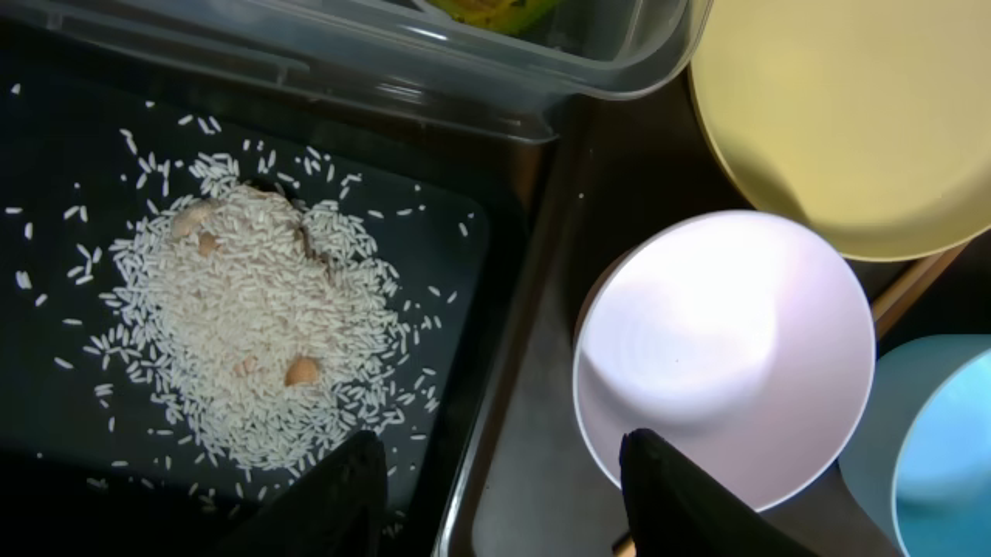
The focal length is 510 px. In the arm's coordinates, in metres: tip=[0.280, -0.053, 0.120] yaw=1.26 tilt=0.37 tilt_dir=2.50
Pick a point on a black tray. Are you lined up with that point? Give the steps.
Black tray: at (87, 87)
Where the gripper would land: (460, 324)
Error right in the image ≈ -0.144 m
Error up in the image ≈ 0.096 m
Image right, in the arm's axes = (cos(yaw), sin(yaw)) = (cos(1.26), sin(1.26)) = (0.306, 0.952)
Image up, in the arm's axes = (-sin(yaw), cos(yaw)) = (-0.952, 0.306)
Move = error right × image right + error up × image up = -0.144 × (0.306, 0.952) + 0.096 × (-0.952, 0.306) = (-0.135, -0.108) m
Target = tip + move = (0.280, -0.053) + (-0.135, -0.108) = (0.145, -0.161) m
Distance to move = √((-0.135)² + (-0.108)²) = 0.173 m
Lined up (within 0.02 m)? 0.173 ≥ 0.02, so no
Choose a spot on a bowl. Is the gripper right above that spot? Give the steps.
Bowl: at (723, 345)
Where the gripper would land: (460, 324)
Error right in the image ≈ 0.123 m
Error up in the image ≈ -0.012 m
Image right, in the arm's axes = (cos(yaw), sin(yaw)) = (cos(1.26), sin(1.26)) = (0.306, 0.952)
Image up, in the arm's axes = (-sin(yaw), cos(yaw)) = (-0.952, 0.306)
Move = error right × image right + error up × image up = 0.123 × (0.306, 0.952) + (-0.012) × (-0.952, 0.306) = (0.049, 0.113) m
Target = tip + move = (0.280, -0.053) + (0.049, 0.113) = (0.329, 0.060) m
Distance to move = √(0.049² + 0.113²) = 0.123 m
Lined up (within 0.02 m)? 0.123 ≥ 0.02, so no
